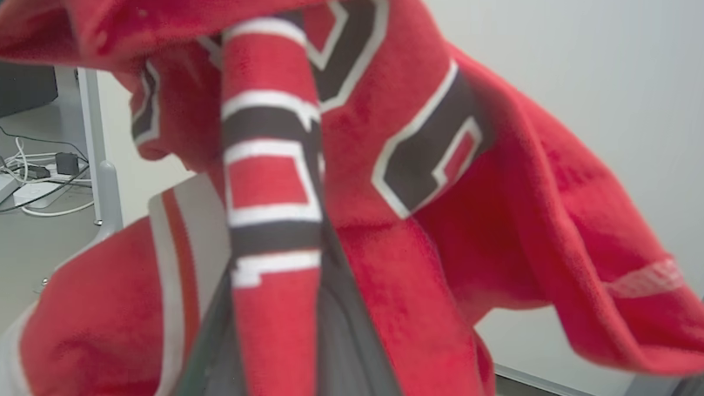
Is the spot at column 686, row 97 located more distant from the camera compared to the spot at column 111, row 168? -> No
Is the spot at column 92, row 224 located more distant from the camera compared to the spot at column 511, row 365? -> Yes
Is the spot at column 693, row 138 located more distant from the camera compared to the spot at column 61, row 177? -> No
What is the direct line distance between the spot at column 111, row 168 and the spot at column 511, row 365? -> 79 centimeters
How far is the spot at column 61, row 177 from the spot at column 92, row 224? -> 27 centimeters
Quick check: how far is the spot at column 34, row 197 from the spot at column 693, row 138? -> 137 centimeters
